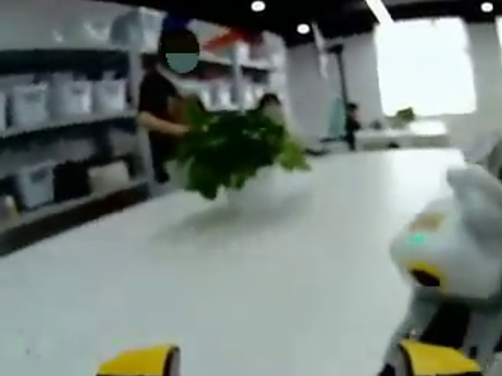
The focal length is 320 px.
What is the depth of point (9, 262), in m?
0.655
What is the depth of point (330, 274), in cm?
48.6
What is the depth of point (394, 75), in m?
4.641
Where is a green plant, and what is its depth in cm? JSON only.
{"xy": [224, 149], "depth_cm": 75.6}
